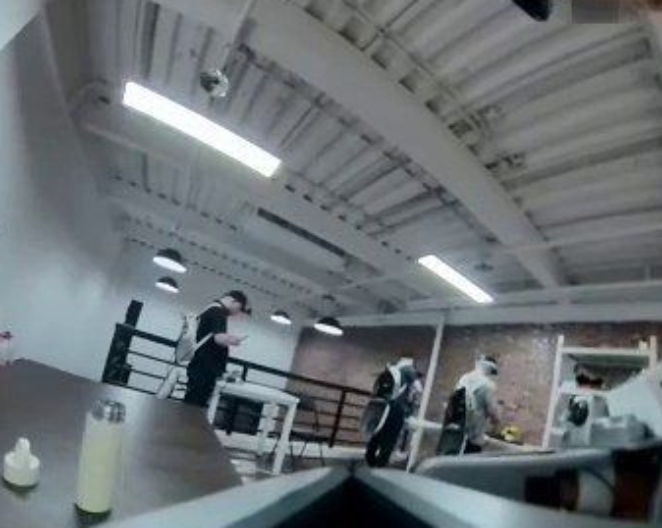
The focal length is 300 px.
In camera coordinates, the point at column 91, row 156 has a depth of 3.06 meters.
The extra depth of the point at column 126, row 220 over the point at column 175, row 430 is 4.35 meters.
In this image, the depth of the bottle seen at column 101, row 452 is roughly 0.30 meters.
Along the camera's viewing axis, the point at column 387, row 401 is 2.96 meters out.
The point at column 340, row 369 is at a depth of 5.66 meters.
Measured point to point, the point at column 346, row 216 and the point at column 175, row 430 are 3.20 meters apart.
